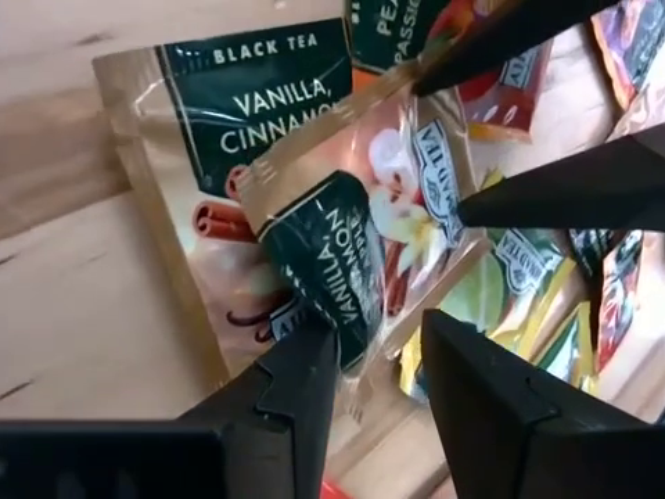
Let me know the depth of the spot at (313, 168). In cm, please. 9.3
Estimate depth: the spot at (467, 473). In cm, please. 7.7
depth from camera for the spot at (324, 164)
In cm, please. 9.4
